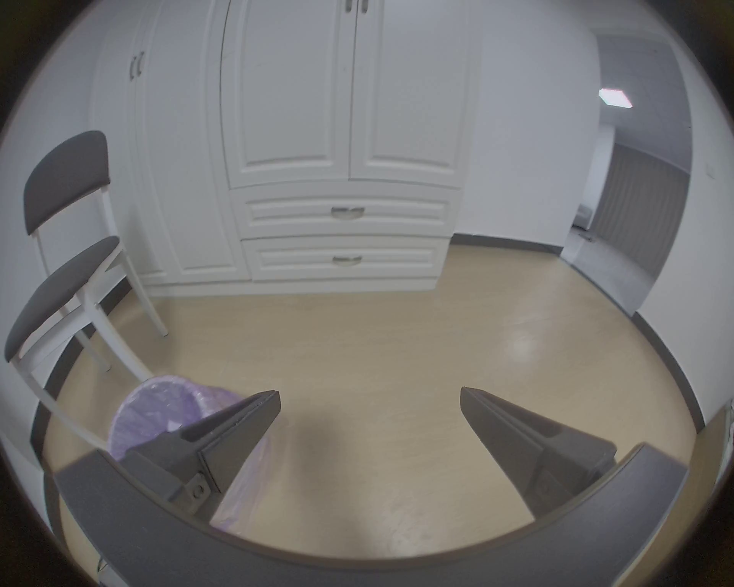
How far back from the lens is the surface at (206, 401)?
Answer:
22.3 centimeters.
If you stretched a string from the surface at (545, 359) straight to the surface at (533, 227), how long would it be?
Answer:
130.8 centimeters.
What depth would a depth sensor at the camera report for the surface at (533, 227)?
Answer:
130.8 centimeters.
